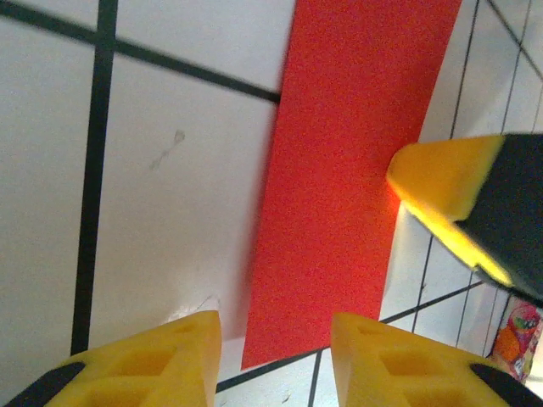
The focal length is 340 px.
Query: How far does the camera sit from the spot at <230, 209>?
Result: 0.106 m
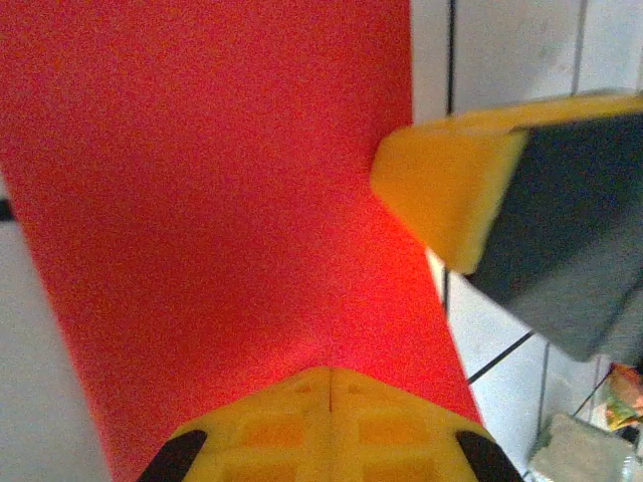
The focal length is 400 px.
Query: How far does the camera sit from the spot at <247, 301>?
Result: 0.094 m
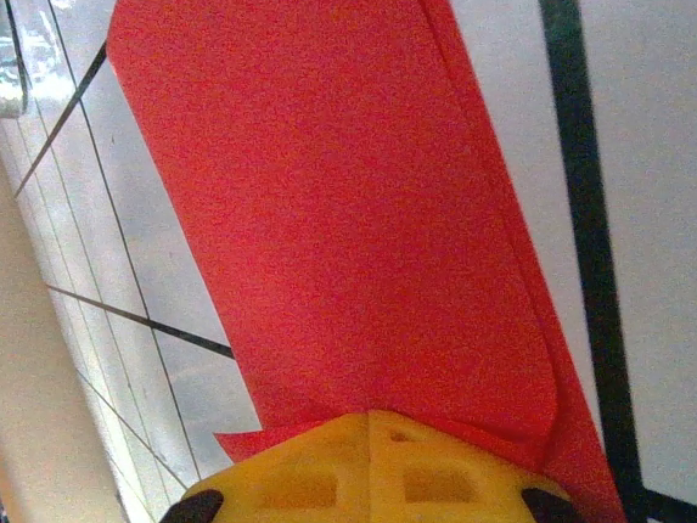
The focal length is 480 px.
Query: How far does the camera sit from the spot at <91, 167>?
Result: 0.215 m
